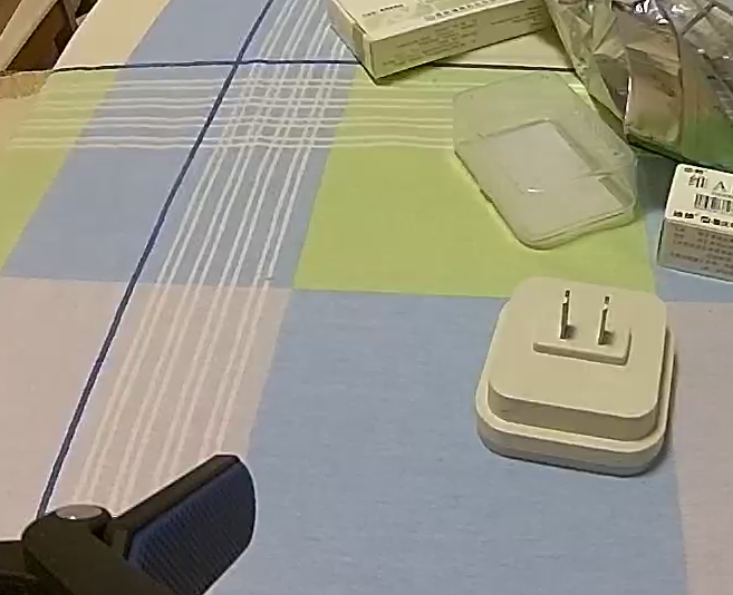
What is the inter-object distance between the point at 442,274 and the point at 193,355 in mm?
105

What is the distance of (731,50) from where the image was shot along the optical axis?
1.188 feet

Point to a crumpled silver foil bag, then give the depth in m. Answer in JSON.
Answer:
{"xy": [632, 44], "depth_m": 0.352}

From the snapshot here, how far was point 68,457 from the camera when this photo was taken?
296mm

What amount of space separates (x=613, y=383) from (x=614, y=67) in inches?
6.57

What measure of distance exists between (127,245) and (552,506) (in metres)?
0.222

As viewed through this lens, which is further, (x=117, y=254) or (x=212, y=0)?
(x=212, y=0)

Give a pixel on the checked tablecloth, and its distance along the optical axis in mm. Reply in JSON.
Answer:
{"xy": [185, 244], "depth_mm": 366}

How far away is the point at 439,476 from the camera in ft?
0.898

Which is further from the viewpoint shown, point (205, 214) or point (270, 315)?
point (205, 214)

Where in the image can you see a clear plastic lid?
(542, 161)

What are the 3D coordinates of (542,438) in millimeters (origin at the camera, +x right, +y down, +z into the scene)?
(55, 45, 260)

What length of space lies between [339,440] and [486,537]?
0.063 metres

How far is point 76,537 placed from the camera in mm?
93

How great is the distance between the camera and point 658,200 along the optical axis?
1.156ft

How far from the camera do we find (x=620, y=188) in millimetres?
358

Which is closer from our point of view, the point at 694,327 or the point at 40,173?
the point at 694,327

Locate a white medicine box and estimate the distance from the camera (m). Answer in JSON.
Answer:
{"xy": [436, 5], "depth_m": 0.438}

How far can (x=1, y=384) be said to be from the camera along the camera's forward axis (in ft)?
1.060

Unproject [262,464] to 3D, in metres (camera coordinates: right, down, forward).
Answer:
(-0.037, 0.058, 0.286)

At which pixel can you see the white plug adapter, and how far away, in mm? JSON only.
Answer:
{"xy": [576, 383], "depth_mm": 258}

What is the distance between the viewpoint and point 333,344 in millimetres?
318
